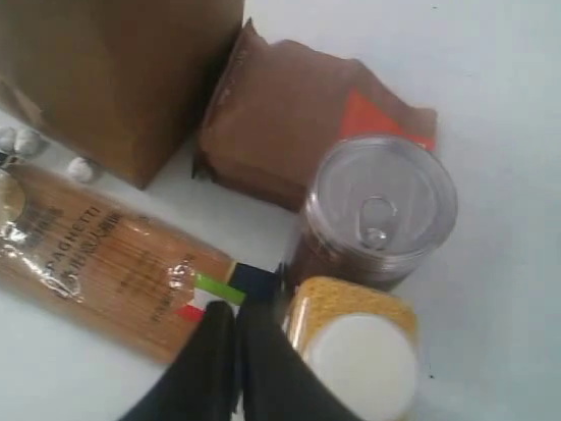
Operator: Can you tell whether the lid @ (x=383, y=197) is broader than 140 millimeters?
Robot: no
